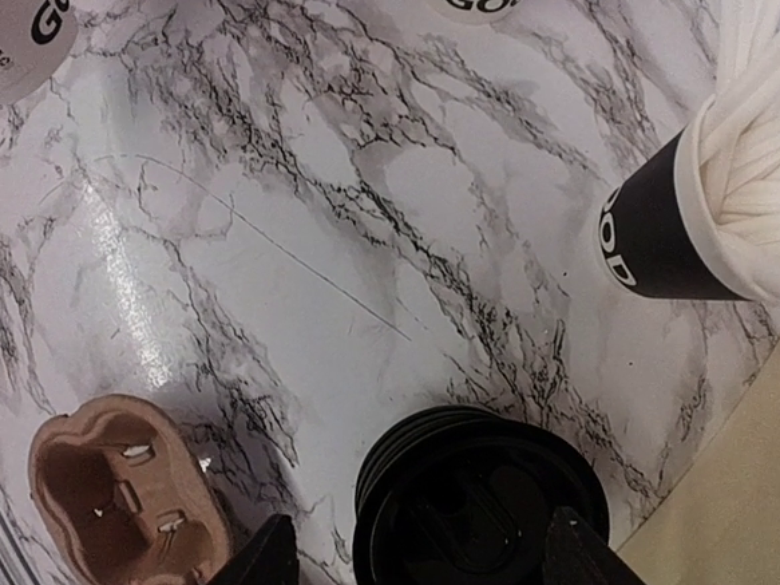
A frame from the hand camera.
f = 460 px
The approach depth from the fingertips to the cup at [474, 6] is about 21.0 cm.
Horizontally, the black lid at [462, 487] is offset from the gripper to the right.
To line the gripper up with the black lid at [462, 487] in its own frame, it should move 1.6 cm to the right and 4.5 cm down.
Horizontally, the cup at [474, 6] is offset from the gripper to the right.
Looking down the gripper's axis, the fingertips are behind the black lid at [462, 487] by 5.5 cm.
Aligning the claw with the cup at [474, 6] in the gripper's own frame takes 3.2 cm to the right and 14.1 cm up.
